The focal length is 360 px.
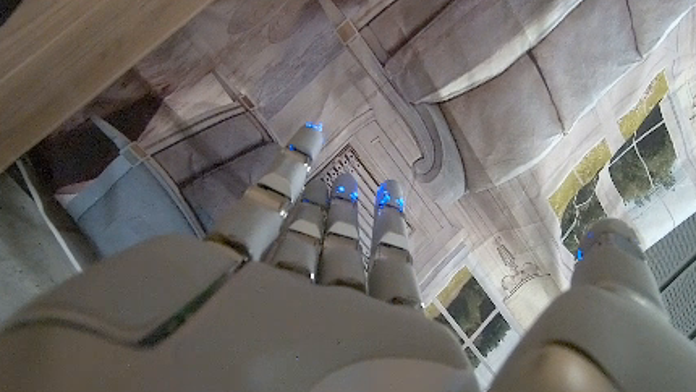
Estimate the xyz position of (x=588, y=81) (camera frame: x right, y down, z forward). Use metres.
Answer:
(0.397, -0.173, 0.556)

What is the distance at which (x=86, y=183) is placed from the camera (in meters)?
0.528

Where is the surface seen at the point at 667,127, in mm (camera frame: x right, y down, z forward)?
(652, -129, 670)

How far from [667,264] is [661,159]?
3.204 feet

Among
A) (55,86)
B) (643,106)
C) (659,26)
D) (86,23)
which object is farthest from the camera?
(643,106)

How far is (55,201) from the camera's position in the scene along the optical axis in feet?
1.738

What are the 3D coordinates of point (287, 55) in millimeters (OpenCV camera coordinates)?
(-85, -187, 536)

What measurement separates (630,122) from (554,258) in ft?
0.868

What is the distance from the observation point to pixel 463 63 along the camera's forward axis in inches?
20.22

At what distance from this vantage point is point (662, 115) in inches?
26.18

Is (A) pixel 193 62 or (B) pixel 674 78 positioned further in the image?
(B) pixel 674 78

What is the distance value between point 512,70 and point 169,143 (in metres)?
0.513

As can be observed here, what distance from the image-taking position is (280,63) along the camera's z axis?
0.541 metres

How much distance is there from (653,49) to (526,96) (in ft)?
0.874

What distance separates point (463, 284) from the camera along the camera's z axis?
2.182ft

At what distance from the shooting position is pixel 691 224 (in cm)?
136.6

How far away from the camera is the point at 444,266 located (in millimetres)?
651

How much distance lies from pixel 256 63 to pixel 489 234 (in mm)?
479

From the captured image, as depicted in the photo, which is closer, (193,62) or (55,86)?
(55,86)

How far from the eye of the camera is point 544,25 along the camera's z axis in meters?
0.513

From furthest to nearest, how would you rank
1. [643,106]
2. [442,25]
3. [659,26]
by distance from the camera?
[643,106]
[659,26]
[442,25]
